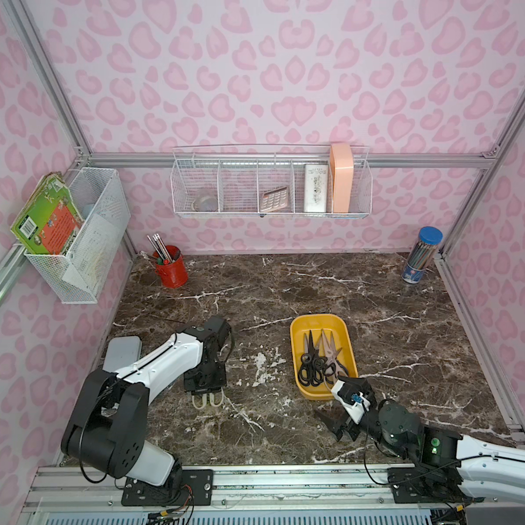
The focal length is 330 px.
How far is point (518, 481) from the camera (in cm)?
52.4
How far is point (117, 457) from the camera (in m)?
0.432
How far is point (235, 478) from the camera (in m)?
0.774
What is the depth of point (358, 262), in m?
1.203
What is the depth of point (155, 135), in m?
0.933
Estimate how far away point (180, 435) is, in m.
0.830
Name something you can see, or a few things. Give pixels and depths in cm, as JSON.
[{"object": "all black scissors", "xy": [313, 364], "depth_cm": 91.6}, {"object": "small calculator on shelf", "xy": [274, 199], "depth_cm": 96.2}, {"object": "green red book", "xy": [47, 218], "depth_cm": 73.2}, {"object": "blue lid pencil tube", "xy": [429, 237], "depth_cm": 100.1}, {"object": "white paper in basket", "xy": [94, 242], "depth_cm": 87.1}, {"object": "white card on shelf", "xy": [316, 175], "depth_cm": 93.2}]
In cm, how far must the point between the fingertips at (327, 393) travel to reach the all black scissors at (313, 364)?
14.4
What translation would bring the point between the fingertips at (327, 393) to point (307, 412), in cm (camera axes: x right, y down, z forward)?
-3.6, 8.0, 8.6
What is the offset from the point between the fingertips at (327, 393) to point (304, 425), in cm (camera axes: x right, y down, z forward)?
-4.8, 10.7, 6.4
